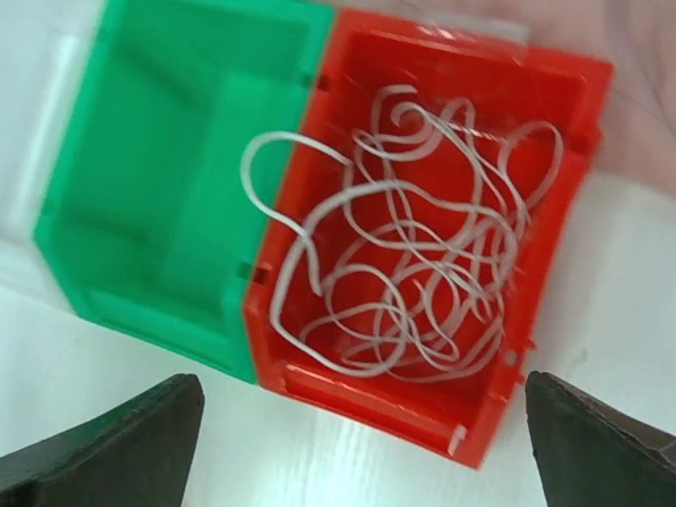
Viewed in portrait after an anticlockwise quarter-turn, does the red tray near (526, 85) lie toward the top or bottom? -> Top
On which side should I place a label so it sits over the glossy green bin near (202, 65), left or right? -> Left
